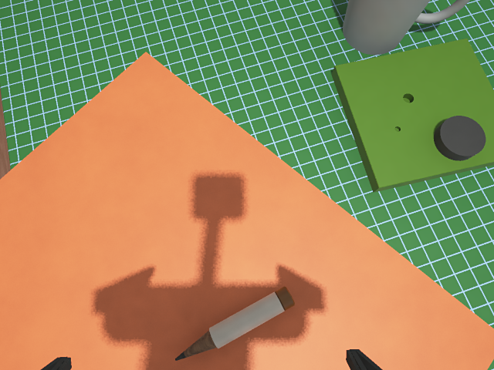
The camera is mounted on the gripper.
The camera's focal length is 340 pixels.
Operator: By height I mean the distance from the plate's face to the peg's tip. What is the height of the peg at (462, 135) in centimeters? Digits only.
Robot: 1.2
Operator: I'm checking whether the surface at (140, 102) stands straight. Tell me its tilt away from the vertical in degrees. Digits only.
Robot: 90
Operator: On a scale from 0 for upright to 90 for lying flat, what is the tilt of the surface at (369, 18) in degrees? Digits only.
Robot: 4
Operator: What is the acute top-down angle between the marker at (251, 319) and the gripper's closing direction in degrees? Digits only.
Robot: 27
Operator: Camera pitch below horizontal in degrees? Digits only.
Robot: 73
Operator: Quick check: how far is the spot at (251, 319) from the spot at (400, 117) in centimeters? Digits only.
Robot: 23.8
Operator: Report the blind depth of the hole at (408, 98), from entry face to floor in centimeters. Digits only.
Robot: 0.8
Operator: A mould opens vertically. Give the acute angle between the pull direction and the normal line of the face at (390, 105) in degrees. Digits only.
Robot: 0
